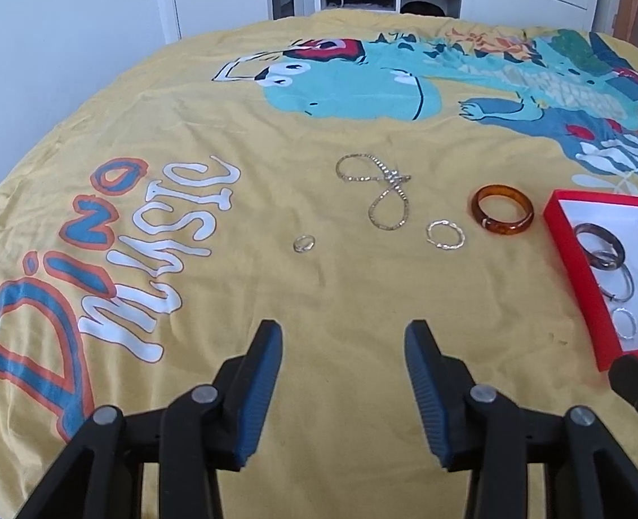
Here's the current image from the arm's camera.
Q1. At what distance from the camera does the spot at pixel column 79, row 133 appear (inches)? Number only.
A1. 22.2

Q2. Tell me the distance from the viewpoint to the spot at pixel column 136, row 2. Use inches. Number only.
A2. 58.5

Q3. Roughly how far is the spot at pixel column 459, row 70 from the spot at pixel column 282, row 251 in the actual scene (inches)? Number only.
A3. 23.6

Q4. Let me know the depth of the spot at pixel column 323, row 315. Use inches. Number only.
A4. 11.2

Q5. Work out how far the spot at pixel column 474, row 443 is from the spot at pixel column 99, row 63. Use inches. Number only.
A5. 84.1

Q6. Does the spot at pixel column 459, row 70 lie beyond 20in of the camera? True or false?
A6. true

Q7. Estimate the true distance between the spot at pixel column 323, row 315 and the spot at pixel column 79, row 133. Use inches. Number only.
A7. 25.8

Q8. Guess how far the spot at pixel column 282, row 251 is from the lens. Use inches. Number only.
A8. 13.0

